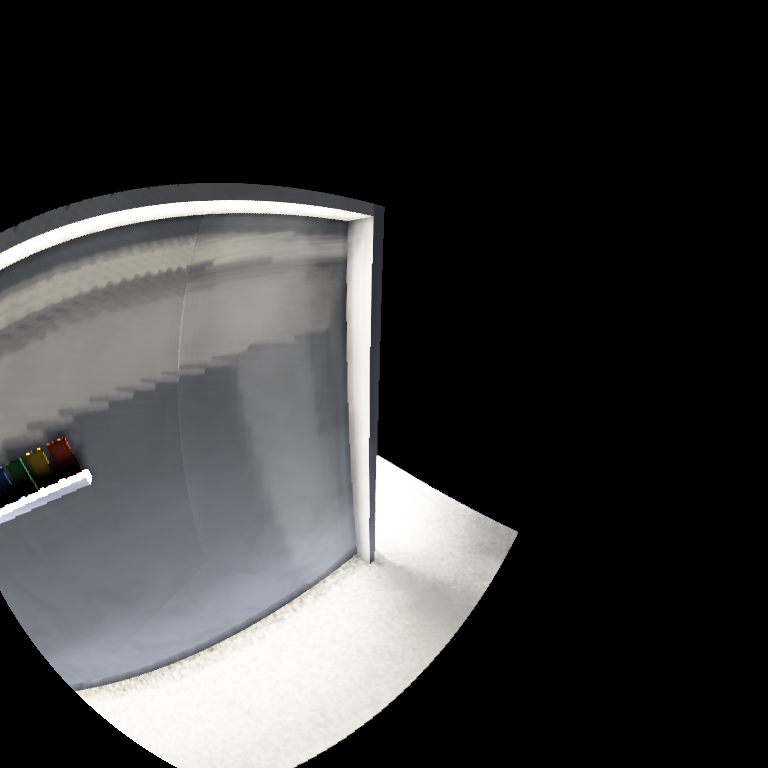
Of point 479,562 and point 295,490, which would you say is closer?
point 295,490

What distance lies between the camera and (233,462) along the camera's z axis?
1.194 meters

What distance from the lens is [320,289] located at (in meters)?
1.306

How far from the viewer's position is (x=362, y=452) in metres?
1.803

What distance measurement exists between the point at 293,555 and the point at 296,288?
1991mm

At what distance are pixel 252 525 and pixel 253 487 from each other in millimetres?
321

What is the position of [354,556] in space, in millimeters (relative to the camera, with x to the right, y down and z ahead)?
(-334, 1953, 2525)

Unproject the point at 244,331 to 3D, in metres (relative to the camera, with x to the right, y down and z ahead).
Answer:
(-0.636, -0.239, 1.067)

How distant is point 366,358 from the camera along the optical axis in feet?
4.891

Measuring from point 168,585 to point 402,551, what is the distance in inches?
95.18

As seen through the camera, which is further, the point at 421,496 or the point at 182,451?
the point at 421,496

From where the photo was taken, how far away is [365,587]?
7.106ft

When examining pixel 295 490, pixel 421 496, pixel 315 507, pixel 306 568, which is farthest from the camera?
pixel 421 496

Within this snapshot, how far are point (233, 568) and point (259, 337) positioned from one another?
5.238ft

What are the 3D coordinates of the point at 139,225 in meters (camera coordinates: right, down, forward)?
(-0.915, -0.593, 0.544)

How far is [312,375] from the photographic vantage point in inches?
57.05

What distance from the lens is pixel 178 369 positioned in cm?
87.1

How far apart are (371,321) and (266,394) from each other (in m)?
0.675

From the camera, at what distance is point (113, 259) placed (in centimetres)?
51.3

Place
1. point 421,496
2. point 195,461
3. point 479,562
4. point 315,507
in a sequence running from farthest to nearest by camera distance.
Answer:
point 421,496
point 479,562
point 315,507
point 195,461

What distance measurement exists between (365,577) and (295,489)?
1.577m

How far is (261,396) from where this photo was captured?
4.054 ft

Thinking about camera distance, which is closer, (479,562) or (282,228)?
(282,228)
